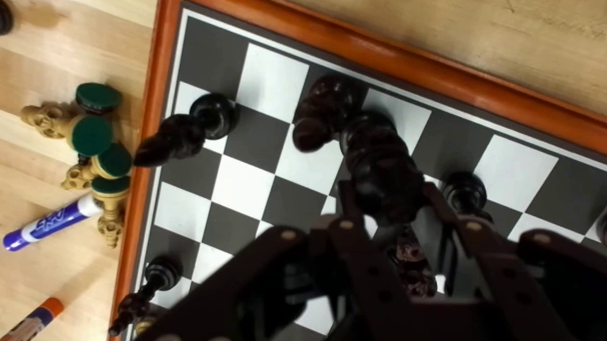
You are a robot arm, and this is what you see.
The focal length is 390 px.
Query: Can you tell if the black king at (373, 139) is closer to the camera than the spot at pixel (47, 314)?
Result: yep
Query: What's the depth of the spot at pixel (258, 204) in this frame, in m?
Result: 0.284 m
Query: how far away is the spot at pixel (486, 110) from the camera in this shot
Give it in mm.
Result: 228 mm
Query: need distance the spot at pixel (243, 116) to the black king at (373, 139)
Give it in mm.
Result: 111 mm
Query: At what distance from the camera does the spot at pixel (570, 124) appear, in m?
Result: 0.220 m
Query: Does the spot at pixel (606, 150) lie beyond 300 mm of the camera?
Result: nope
